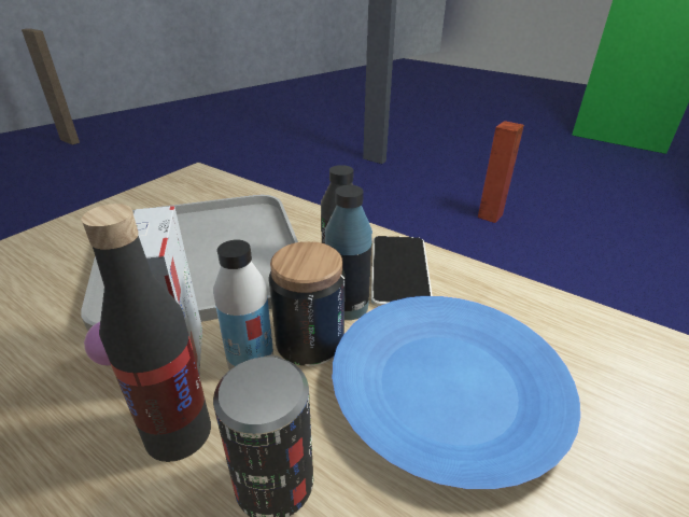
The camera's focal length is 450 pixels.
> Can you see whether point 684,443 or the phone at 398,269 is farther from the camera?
the phone at 398,269
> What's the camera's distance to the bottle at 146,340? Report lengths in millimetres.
322 millimeters
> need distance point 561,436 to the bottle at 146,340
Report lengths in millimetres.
355 millimeters
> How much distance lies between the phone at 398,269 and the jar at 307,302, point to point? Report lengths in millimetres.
223 millimeters
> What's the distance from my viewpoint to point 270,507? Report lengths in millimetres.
342 millimeters
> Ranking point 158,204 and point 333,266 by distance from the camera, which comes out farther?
point 158,204
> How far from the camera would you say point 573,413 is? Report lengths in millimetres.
418 millimeters
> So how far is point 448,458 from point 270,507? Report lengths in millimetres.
155 millimeters
